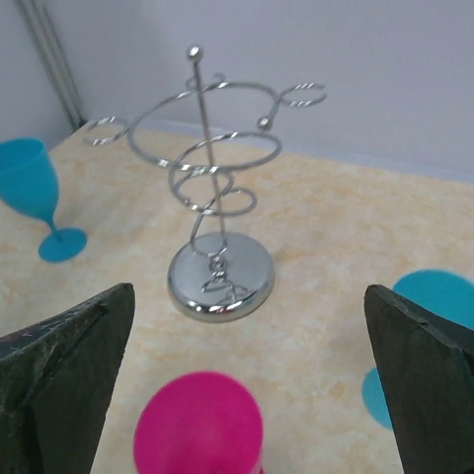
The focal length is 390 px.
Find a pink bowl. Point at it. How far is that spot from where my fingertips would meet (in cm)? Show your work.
Where the fingertips would meet: at (249, 292), depth ≈ 14.9 cm
Pink bowl: at (198, 427), depth ≈ 30.2 cm
Ahead = object depth − fingertip depth = 30.2 − 14.9 = 15.3 cm
Right of the fingertips ≈ -4.4 cm
Down from the fingertips ≈ 12.7 cm
Total distance = √(ahead² + right² + down²) = √(15.3² + (-4.4)² + 12.7²) = 20.4 cm
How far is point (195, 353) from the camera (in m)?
0.463
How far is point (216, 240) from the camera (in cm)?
55.9
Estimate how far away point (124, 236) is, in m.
0.609
